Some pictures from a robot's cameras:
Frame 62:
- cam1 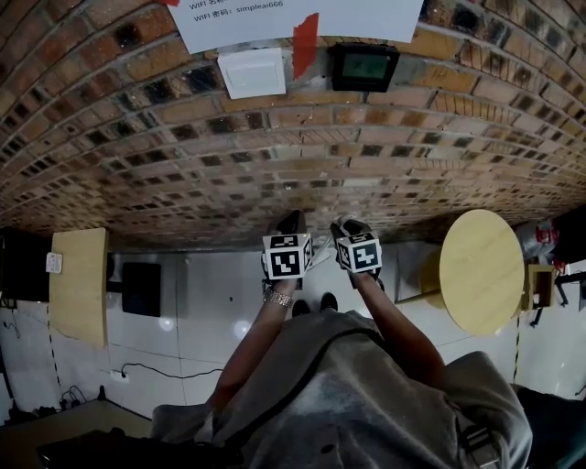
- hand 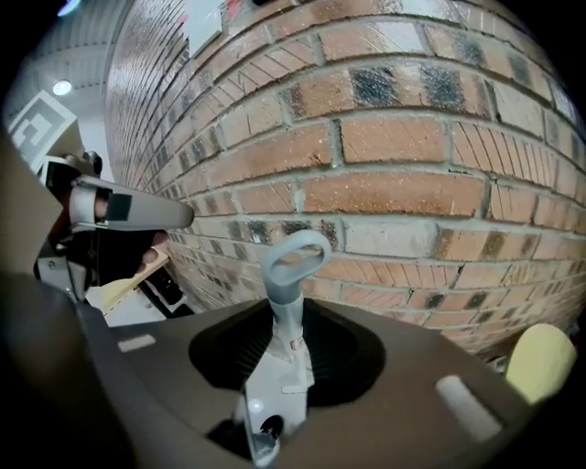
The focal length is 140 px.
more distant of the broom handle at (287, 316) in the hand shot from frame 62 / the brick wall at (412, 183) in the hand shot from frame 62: The brick wall
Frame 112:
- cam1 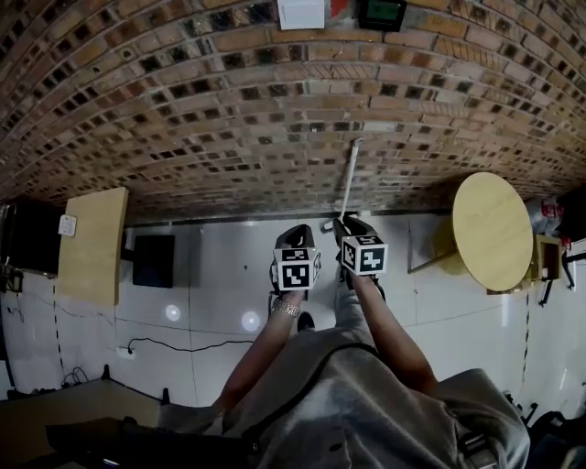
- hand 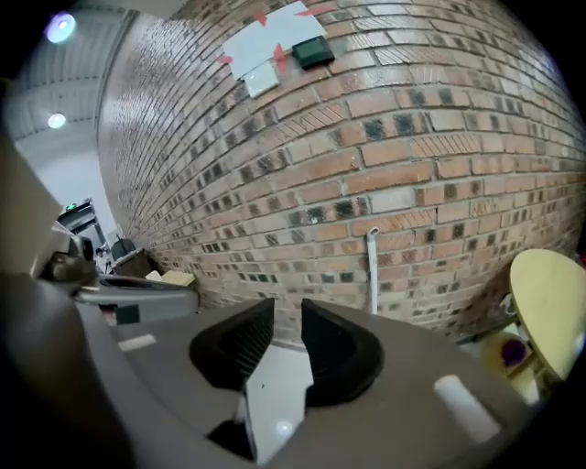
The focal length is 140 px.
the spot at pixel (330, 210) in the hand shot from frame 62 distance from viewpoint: 17.6 centimeters
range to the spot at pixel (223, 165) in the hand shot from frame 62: 21.3 centimeters
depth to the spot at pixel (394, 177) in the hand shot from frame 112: 28.0 centimeters
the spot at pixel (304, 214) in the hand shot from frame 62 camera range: 19.4 centimeters
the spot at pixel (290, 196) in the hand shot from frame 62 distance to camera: 19.0 centimeters
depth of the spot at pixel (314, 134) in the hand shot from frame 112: 30.0 centimeters
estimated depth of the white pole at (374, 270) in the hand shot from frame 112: 37.7 centimeters
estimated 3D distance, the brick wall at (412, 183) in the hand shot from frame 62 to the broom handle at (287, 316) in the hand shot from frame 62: 17.8 centimeters
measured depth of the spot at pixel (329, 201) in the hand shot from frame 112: 36.5 centimeters
